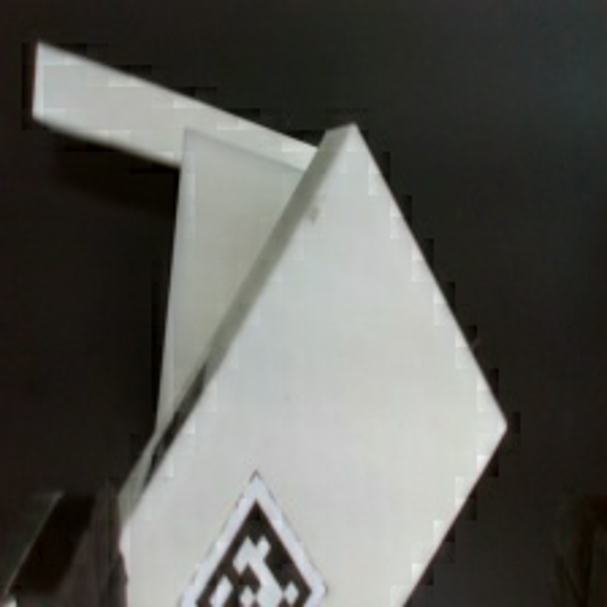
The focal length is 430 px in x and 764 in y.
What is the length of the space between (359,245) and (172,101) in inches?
6.38

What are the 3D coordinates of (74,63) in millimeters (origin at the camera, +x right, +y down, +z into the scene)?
(-116, -66, 213)

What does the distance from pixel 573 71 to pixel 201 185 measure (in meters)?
0.309

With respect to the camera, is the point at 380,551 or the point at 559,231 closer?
the point at 380,551

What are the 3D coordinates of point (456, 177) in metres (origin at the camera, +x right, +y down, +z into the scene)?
(0.105, -0.048, 0.302)

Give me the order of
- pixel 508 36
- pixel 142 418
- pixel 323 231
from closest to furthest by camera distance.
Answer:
pixel 323 231
pixel 142 418
pixel 508 36

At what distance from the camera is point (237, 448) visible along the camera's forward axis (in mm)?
97

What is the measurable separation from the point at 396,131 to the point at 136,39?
0.165m

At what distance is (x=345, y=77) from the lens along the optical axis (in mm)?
277

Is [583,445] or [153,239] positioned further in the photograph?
[583,445]

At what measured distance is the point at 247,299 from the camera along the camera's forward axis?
10.4cm

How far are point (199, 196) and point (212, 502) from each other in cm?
5.6

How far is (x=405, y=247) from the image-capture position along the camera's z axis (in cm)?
9.8

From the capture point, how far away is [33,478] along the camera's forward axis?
9.70 inches

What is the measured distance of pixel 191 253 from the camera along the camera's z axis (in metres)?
0.131

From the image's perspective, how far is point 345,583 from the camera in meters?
0.105

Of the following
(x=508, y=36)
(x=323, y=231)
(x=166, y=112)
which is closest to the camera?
(x=323, y=231)

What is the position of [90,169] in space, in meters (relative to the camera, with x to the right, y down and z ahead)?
(-0.123, -0.041, 0.244)

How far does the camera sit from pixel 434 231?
30.0 cm

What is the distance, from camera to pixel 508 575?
0.332 m

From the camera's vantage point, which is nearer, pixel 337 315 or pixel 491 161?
pixel 337 315

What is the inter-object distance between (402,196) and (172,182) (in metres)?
0.150

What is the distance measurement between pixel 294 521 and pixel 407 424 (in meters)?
0.030
